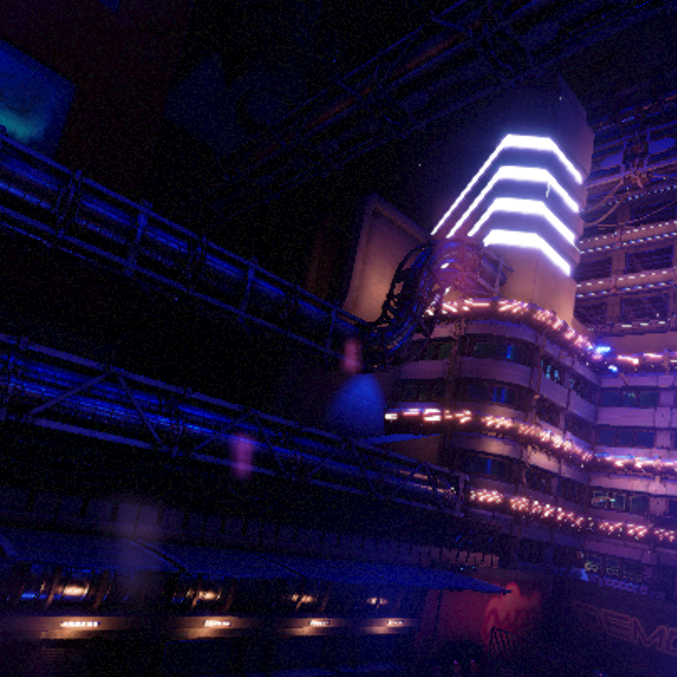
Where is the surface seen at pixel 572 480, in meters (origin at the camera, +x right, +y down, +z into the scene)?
(16.86, 10.50, 39.16)

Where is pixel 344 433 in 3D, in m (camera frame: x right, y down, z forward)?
(0.31, 6.61, 36.07)

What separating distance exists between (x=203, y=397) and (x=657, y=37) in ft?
272

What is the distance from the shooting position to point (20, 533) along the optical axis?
12.8m

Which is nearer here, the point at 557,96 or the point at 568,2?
the point at 568,2

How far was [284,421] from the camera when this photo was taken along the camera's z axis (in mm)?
19608

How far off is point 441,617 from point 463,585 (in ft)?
21.9

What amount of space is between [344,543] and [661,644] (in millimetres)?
21605

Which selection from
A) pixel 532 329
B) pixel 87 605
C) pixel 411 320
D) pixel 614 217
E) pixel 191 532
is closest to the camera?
pixel 87 605

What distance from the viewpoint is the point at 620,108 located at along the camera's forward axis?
171 ft

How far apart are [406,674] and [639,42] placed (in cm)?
8112

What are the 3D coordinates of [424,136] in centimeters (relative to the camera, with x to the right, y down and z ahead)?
(894, -2104, 6085)

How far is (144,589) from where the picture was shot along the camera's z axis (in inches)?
658

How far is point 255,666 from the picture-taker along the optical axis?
779 inches

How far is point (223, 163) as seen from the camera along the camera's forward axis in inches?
1267

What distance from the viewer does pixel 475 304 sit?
36743 mm

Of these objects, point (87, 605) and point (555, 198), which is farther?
point (555, 198)

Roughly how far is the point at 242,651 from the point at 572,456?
28.5m

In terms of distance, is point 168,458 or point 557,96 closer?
point 168,458

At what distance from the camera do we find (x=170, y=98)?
45192 mm

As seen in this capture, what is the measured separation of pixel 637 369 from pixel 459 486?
74.1 ft

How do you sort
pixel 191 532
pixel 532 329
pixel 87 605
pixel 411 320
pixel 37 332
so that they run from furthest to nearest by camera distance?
pixel 532 329 → pixel 411 320 → pixel 37 332 → pixel 191 532 → pixel 87 605

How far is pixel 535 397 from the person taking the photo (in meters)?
35.6
